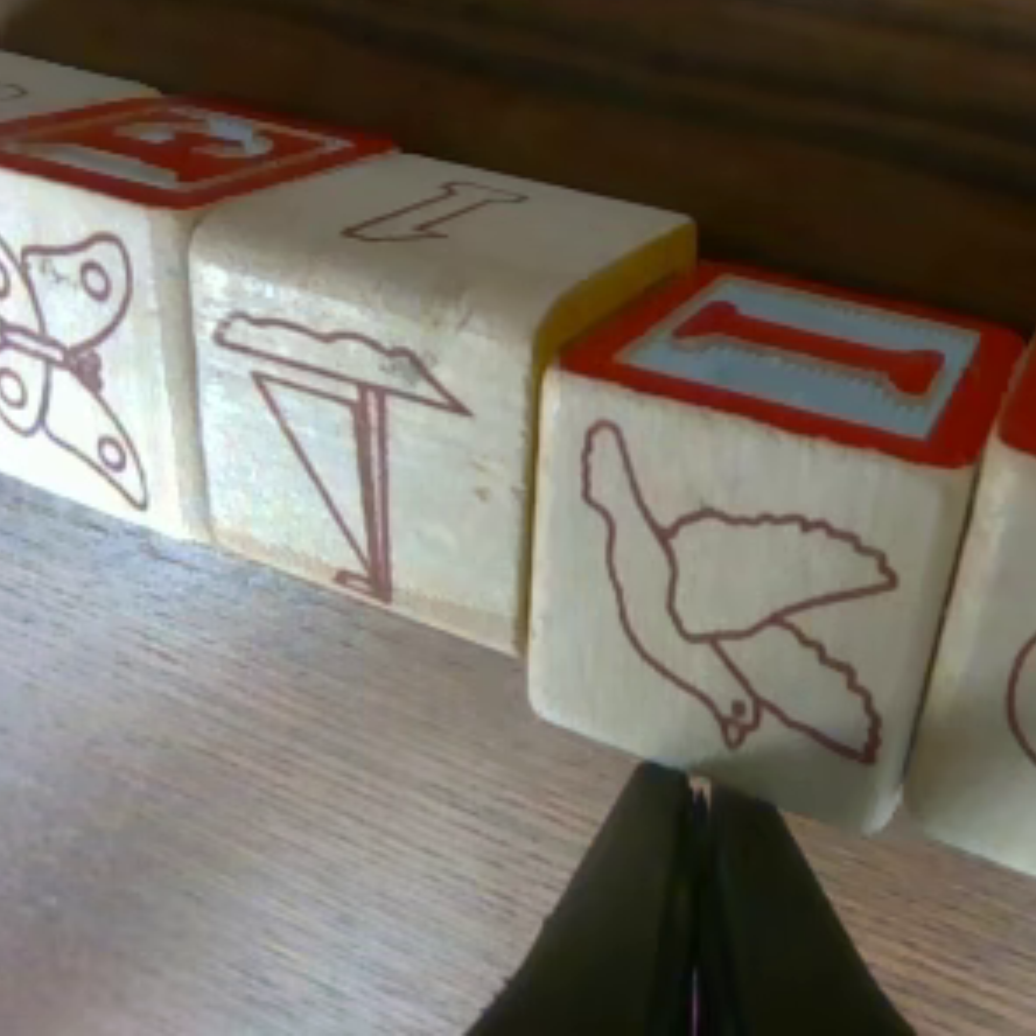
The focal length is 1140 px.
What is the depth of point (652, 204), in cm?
10.3
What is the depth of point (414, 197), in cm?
9.5
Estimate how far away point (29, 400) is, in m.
0.099
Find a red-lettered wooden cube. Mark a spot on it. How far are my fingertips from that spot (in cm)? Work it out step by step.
Where the fingertips would meet: at (687, 819), depth ≈ 9.5 cm
Red-lettered wooden cube: at (75, 194), depth ≈ 8.8 cm
Forward = object depth - fingertip depth = 8.8 - 9.5 = -0.7 cm
Right of the fingertips ≈ -4.8 cm
Down from the fingertips ≈ -5.1 cm
Total distance = √(forward² + right² + down²) = √((-0.7)² + (-4.8)² + (-5.1)²) = 7.0 cm
